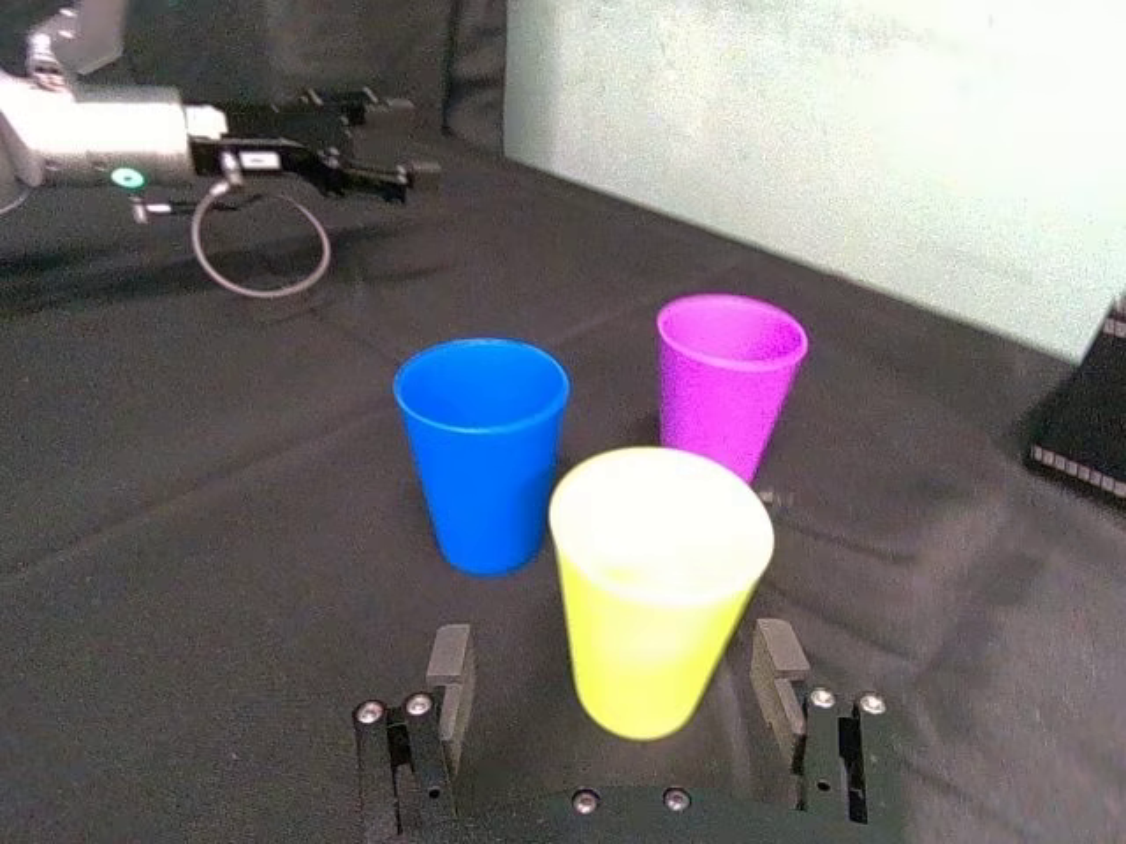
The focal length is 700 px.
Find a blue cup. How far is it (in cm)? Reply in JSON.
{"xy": [479, 449], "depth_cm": 23.7}
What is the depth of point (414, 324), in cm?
46.8
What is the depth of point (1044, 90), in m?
0.623
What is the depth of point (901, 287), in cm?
79.0
